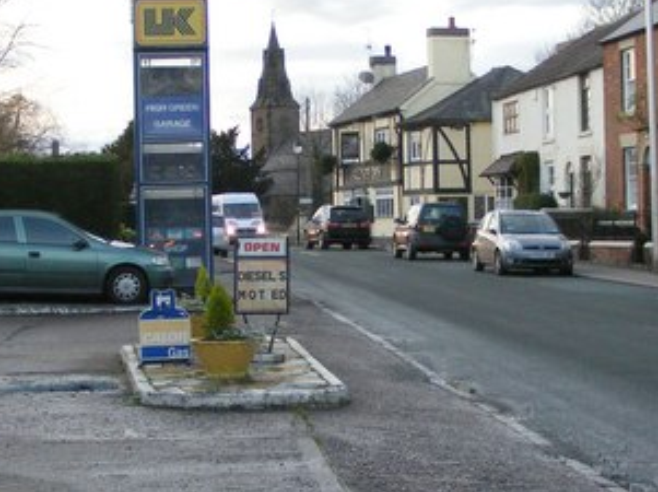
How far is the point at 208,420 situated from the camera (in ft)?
39.9

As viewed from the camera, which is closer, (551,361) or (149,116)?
(551,361)

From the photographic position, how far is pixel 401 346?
19.1m

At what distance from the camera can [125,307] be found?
24.1 meters

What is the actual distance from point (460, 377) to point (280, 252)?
7.98ft

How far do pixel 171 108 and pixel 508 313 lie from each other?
6460 mm

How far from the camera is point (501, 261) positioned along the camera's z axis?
3563 centimetres

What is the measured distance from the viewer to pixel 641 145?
43888 millimetres

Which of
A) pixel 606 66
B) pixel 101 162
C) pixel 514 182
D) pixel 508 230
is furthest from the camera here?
pixel 514 182

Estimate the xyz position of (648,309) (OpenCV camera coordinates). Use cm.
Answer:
(544, 108, 2490)

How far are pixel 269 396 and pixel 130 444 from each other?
6.65ft

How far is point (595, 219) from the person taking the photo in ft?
143

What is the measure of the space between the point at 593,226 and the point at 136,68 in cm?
2343

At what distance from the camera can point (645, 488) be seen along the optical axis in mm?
9728

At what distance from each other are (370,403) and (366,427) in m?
1.39

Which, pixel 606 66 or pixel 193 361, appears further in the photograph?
pixel 606 66

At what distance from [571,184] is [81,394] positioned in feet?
130

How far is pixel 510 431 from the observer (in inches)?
478

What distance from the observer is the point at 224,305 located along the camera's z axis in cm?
1433

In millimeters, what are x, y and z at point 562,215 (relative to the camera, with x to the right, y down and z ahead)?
(7122, -932, 44428)

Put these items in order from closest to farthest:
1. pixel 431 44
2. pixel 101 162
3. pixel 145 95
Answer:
pixel 145 95 < pixel 101 162 < pixel 431 44

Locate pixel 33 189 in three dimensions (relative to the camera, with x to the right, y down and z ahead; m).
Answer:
(-5.47, -1.05, 26.68)

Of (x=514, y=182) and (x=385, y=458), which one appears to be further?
(x=514, y=182)
